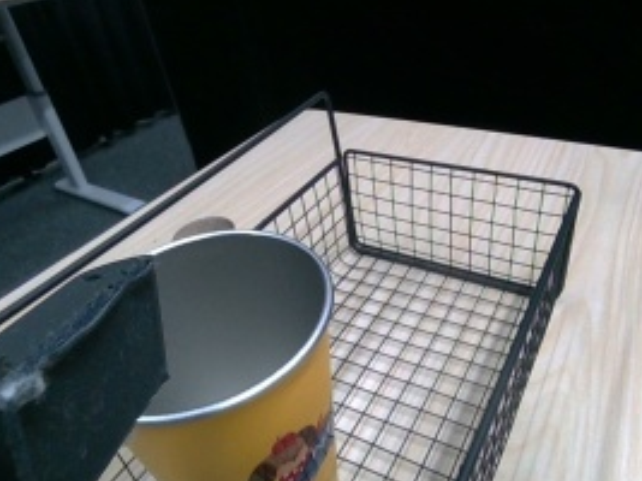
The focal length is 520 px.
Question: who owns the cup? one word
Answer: Unknown

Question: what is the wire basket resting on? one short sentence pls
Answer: The basket is on a table with a light wood-grain top.

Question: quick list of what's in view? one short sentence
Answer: A yellow cup, a black wire basket, a light wood table and part of a dark gripper finger.

Question: What's the camera's distance to the spot at pixel (97, 20)? (Unit: millimeters) A rough figure will do. Tell me briefly.
Answer: 2147 millimeters from the camera.

Question: quick q: the yellow cup @ (246, 414) under 300 millimeters from the cam?
Answer: yep

Question: Give me the range from the camera to the spot at pixel (193, 309). (Unit: millimeters) A rough figure will do. Tell me briefly.
Answer: It's about 215 millimeters away.

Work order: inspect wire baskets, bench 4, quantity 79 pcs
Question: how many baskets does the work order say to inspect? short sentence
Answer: The work order says to inspect 79 pcs.

